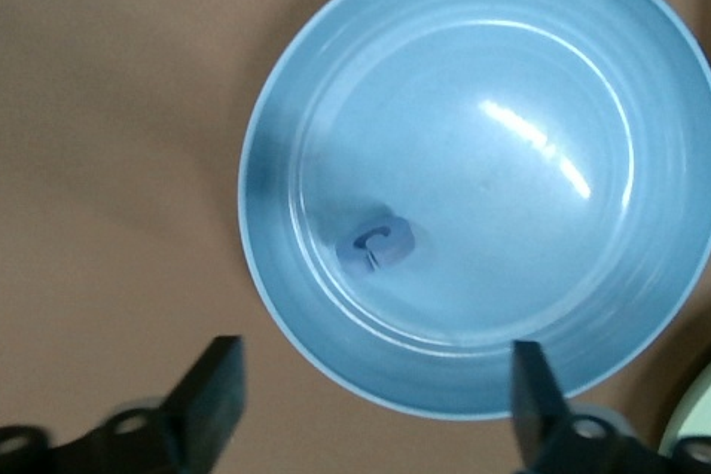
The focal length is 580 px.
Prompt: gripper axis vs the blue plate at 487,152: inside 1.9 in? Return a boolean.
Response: false

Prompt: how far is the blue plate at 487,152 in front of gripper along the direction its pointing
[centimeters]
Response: Ignoring sideways offset, the blue plate at 487,152 is ahead of the fingertips along the gripper's pointing direction by 8.8 cm.

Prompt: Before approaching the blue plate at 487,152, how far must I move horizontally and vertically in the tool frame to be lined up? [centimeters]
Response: To center the blue plate at 487,152 on the tool axis, the gripper moves 4.1 cm right and 5.8 cm up.

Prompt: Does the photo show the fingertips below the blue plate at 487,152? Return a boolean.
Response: True.

